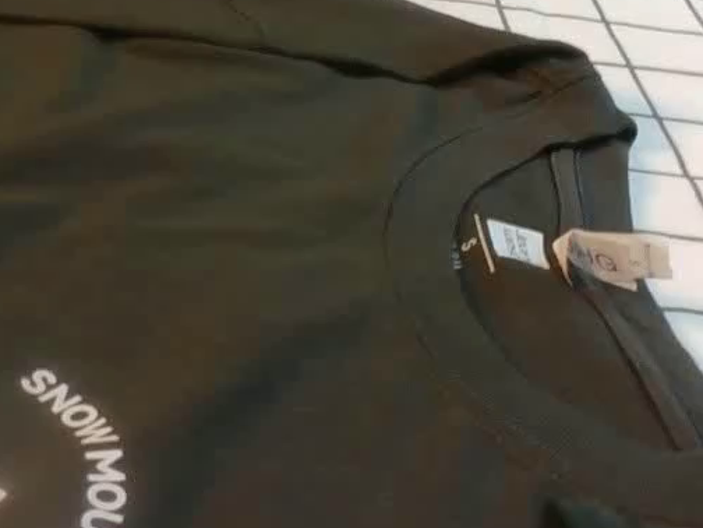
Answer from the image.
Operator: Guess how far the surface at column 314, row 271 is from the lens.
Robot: 375 millimeters
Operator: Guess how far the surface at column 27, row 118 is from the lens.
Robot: 408 millimeters
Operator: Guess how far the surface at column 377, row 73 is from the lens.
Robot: 484 millimeters
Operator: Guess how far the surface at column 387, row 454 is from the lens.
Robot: 321 millimeters
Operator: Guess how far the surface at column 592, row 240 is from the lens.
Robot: 407 millimeters
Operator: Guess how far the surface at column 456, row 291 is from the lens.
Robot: 381 millimeters
